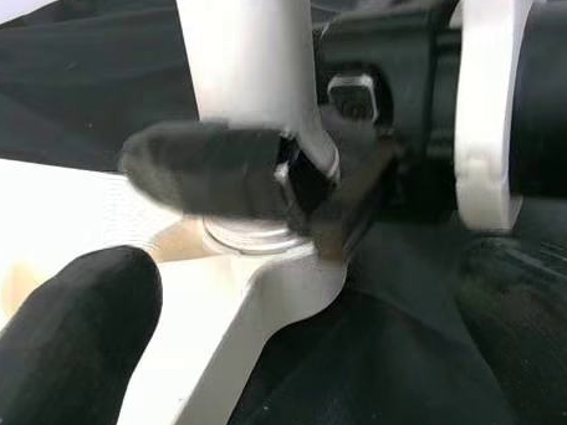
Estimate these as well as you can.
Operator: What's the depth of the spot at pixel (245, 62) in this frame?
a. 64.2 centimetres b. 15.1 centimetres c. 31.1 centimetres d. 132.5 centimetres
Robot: b
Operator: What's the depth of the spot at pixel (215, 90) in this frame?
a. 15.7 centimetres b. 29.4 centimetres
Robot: a
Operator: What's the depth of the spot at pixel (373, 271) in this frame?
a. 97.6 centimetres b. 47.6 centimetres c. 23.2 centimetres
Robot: c
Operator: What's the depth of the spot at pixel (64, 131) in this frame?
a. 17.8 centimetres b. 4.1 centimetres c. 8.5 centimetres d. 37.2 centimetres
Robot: d
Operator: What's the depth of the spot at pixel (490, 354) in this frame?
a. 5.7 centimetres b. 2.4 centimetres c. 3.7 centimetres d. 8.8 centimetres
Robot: d
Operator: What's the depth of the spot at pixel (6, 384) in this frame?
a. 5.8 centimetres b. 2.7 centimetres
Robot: a
